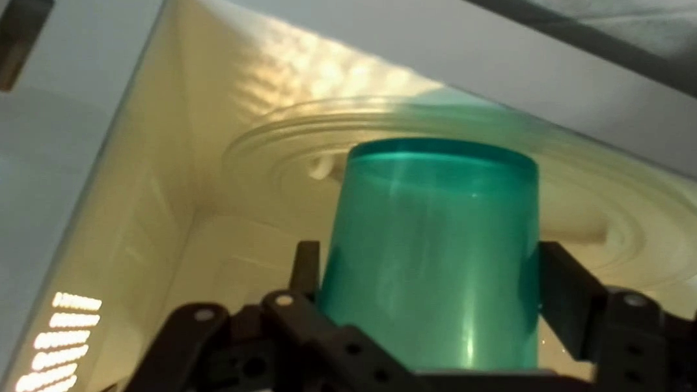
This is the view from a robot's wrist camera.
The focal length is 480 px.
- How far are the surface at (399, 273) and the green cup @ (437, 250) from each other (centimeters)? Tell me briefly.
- That's roughly 1.3 cm.
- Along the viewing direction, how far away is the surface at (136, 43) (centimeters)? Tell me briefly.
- It's 12.3 cm away.
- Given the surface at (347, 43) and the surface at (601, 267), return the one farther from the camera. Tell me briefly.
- The surface at (601, 267), I'd say.
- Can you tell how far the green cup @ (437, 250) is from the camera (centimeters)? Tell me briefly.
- That's 14.5 cm.
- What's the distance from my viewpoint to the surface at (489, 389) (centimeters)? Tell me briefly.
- Maybe 9.1 cm.
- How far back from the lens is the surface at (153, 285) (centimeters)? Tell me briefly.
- It's roughly 25.7 cm from the lens.
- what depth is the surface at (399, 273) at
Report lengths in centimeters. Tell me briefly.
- It's about 14.4 cm away.
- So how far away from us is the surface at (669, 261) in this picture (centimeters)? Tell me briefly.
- I'd estimate 23.7 cm.
